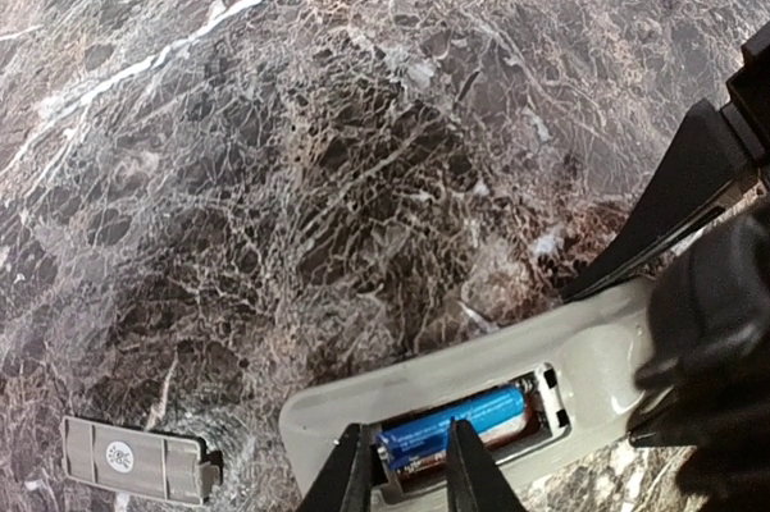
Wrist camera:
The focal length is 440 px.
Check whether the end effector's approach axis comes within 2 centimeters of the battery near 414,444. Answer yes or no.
Yes.

